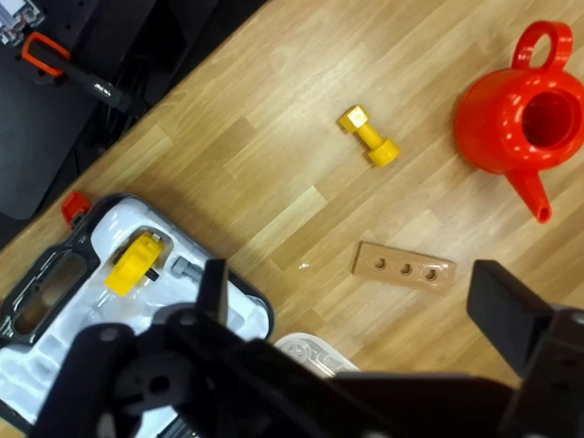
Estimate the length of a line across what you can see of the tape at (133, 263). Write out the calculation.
Physical span ≈ 6.7 cm
Opposite edges: (113, 291), (160, 240)
Span in the image = √((160 - 113)² + (291 - 240)²) = 69 px
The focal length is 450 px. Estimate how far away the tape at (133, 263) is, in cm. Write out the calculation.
Depth = focal length × physical span / span in the image = 450 × 6.7 / 69 = 43.7 cm
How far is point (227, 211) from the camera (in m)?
0.488
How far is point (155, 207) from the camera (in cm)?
48.1
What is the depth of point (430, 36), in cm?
46.8
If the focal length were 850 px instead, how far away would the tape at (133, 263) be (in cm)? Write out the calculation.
Depth = focal length × physical span / span in the image = 850 × 6.7 / 69 = 82.5 cm
